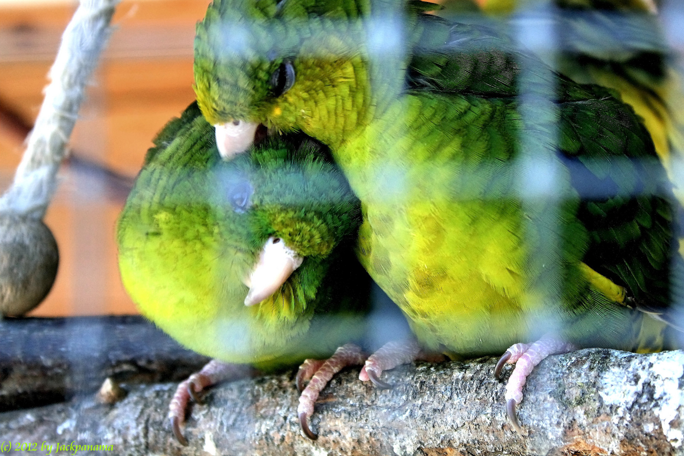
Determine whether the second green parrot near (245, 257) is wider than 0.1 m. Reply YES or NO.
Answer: NO.
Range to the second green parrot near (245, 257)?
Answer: Maybe 0.225 m.
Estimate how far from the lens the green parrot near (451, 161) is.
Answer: About 0.219 m.
